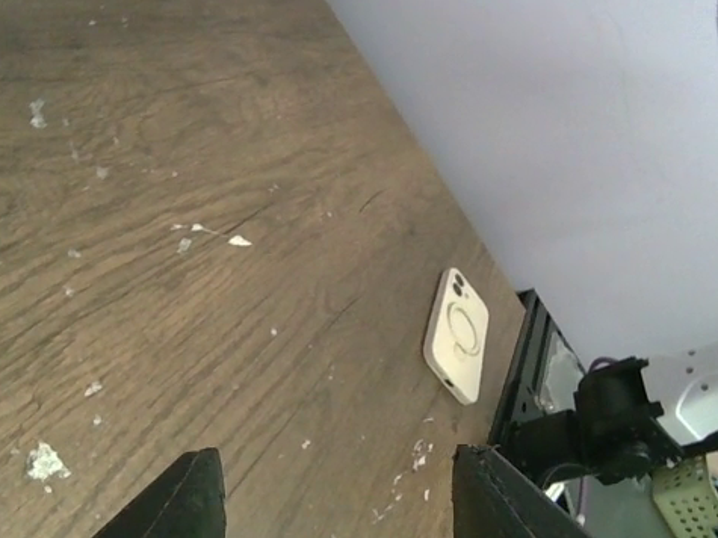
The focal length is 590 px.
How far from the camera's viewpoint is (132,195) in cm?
36.4

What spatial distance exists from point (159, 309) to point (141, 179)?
0.297ft

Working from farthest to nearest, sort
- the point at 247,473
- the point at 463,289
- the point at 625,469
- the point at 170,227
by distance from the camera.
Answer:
the point at 463,289
the point at 625,469
the point at 170,227
the point at 247,473

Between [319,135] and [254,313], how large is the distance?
0.793 feet

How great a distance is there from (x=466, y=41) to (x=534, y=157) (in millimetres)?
173

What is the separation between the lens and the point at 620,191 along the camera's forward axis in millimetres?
762

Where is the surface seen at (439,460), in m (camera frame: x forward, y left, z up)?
(0.497, -0.067, -0.160)

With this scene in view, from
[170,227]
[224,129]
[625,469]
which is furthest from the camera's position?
[625,469]

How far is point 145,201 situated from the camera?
0.370m

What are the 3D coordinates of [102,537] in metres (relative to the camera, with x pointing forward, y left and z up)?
(0.063, 0.028, -0.030)

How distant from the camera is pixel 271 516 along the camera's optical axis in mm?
341

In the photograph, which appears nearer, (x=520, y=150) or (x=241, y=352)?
(x=241, y=352)

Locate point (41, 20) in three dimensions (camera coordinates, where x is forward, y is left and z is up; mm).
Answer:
(367, 203, 159)

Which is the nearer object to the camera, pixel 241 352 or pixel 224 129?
pixel 241 352

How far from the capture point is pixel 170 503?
72 mm

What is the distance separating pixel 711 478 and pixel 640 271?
0.302 meters

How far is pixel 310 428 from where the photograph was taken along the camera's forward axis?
39.6cm

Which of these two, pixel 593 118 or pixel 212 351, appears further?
pixel 593 118

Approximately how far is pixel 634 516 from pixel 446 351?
42.2cm

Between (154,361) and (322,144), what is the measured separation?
315 mm

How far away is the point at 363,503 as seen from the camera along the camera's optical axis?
1.326ft

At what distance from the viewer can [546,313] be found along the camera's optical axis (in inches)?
33.73

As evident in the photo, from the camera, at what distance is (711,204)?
730mm
